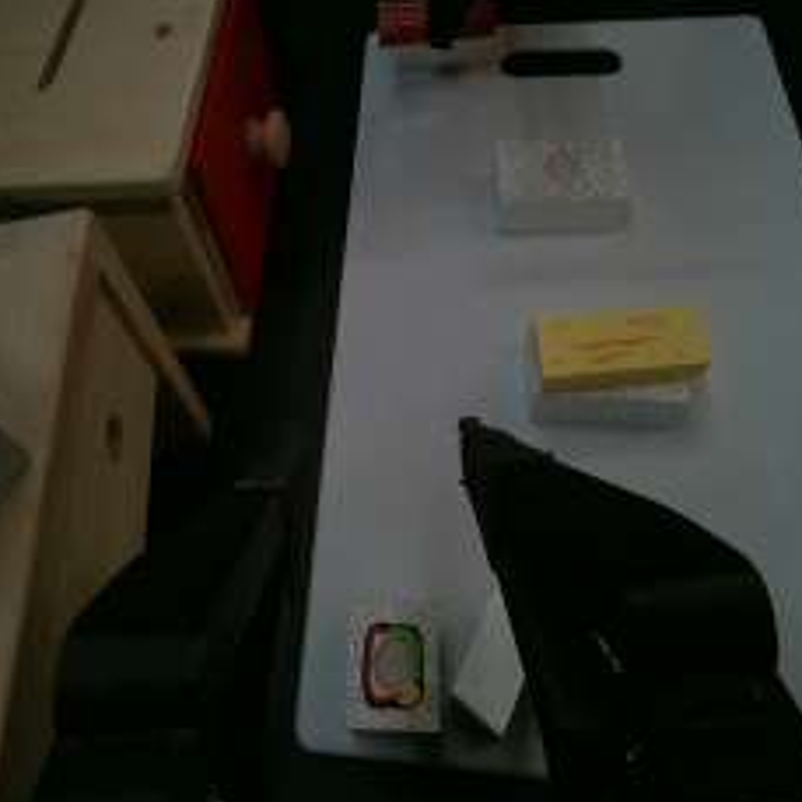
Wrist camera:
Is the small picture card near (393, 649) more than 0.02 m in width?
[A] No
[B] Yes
B
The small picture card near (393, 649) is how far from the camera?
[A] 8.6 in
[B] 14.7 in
A
